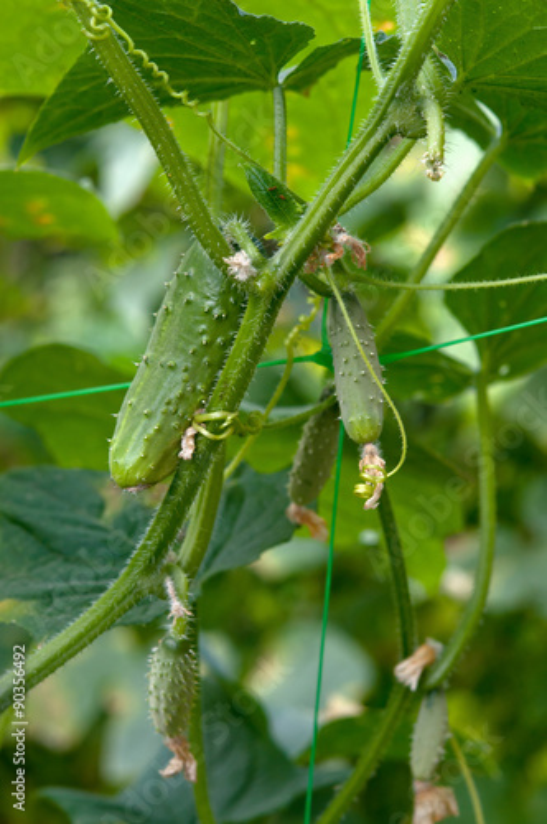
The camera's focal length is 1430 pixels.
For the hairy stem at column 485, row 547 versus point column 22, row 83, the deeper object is point column 22, row 83.
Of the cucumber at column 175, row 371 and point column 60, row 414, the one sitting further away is point column 60, row 414.
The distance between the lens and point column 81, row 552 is 614mm.
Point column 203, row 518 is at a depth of 548mm.
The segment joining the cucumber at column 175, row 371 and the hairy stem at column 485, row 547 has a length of 175mm.
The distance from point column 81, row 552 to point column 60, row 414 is 129mm.
